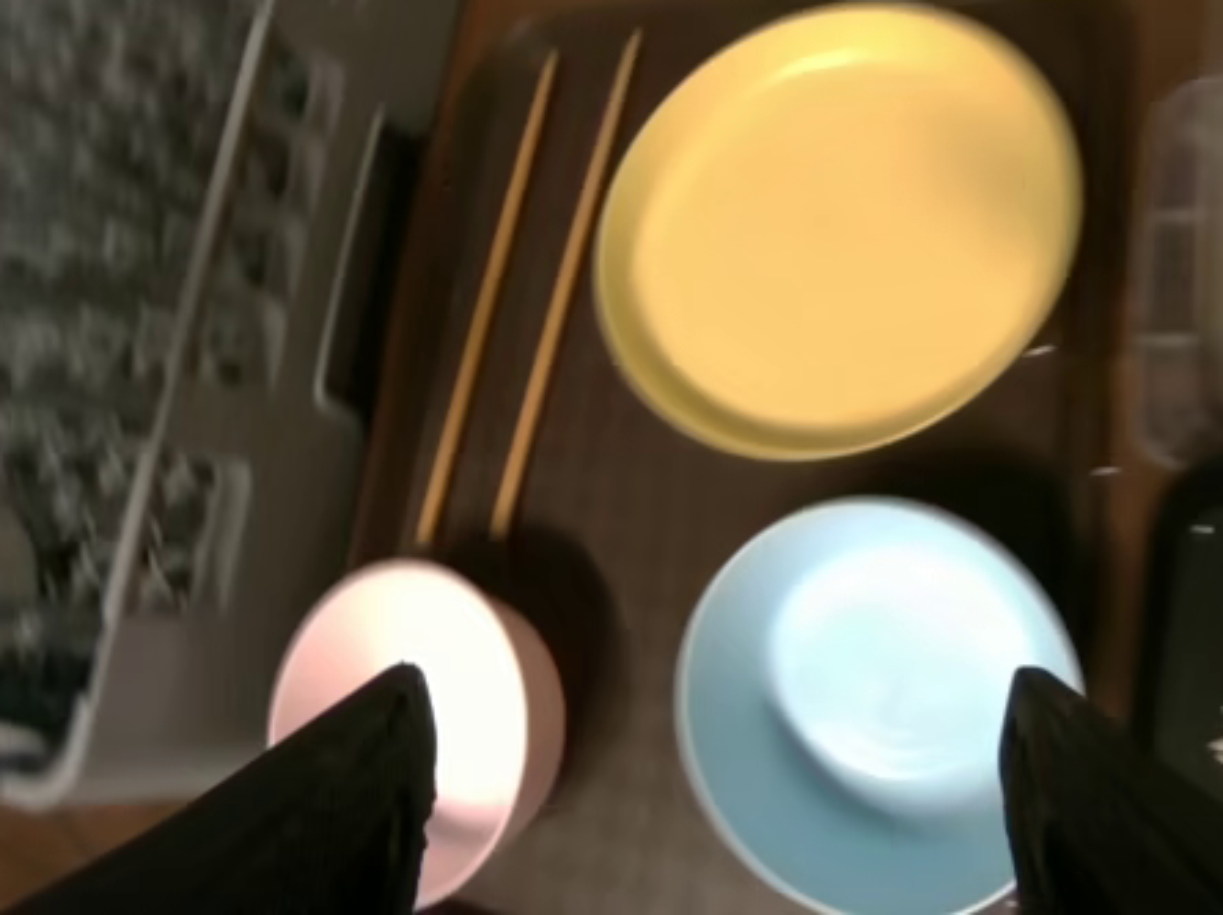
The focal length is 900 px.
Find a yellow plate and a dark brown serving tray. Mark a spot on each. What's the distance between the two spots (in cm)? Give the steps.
Yellow plate: pixel (839, 226), depth ≈ 35.1 cm
Dark brown serving tray: pixel (644, 504), depth ≈ 35.8 cm
Difference across the image ≈ 13.4 cm
Depth difference = 35.8 - 35.1 = 0.7 cm
Distance = √(difference across the image² + depth difference²) = √(13.4² + 0.7²) = 13.4 cm
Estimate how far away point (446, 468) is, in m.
0.40
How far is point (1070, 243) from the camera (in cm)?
29.9
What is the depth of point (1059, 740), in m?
0.08
